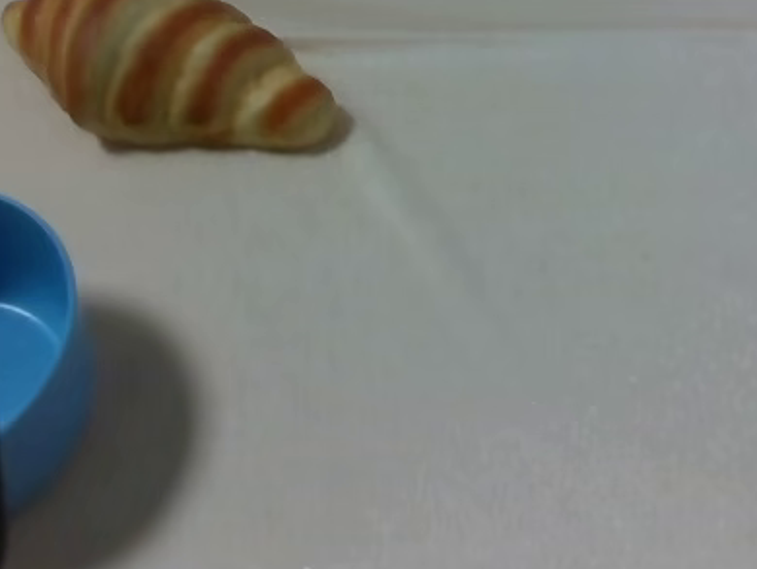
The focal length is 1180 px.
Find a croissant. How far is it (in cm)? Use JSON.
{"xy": [169, 61], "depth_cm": 46.7}
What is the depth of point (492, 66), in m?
0.517
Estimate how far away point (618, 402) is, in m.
0.413
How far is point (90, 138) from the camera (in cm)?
49.5
